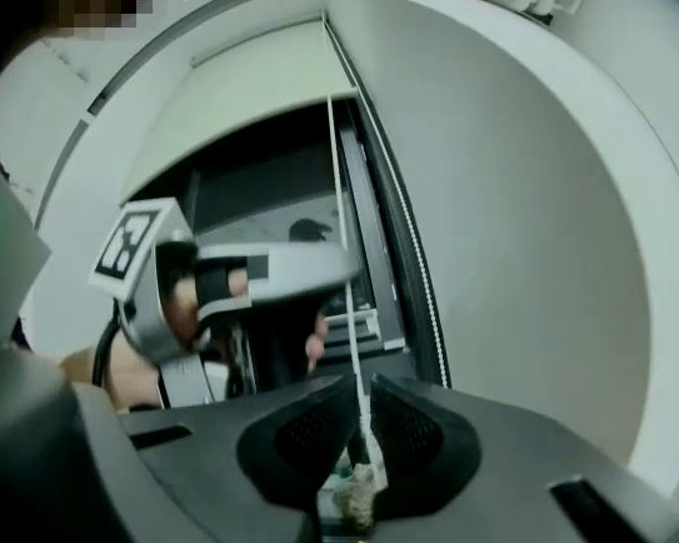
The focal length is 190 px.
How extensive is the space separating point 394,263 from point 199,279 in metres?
0.267

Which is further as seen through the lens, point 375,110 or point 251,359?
point 375,110

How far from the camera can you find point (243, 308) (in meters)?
0.102

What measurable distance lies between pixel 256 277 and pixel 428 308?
0.735ft

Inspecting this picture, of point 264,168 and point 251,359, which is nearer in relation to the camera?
point 251,359

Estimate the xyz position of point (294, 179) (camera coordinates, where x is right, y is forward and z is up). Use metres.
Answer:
(-0.099, 0.382, 0.196)

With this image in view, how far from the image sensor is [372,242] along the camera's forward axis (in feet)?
1.014

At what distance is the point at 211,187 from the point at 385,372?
578 mm

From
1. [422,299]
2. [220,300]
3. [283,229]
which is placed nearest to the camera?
[220,300]

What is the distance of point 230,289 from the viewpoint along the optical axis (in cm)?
10.4

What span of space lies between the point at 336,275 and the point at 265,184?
37.4 cm

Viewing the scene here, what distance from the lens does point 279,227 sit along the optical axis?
36.6 centimetres

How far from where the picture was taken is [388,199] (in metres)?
0.280

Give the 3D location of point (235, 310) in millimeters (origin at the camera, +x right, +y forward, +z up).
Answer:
(-60, 103, -22)

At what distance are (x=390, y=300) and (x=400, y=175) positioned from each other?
0.684ft

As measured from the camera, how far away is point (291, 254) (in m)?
0.112

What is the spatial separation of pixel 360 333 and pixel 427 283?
12.7 cm

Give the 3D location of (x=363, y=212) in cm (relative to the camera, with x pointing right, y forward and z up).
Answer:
(4.1, 32.1, 10.4)

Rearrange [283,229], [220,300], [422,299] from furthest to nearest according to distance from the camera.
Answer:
[283,229] → [422,299] → [220,300]

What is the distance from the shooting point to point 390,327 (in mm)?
279

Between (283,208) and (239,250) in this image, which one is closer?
(239,250)

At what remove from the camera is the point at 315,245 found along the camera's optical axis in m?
0.119

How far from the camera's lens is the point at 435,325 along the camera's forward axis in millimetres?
237
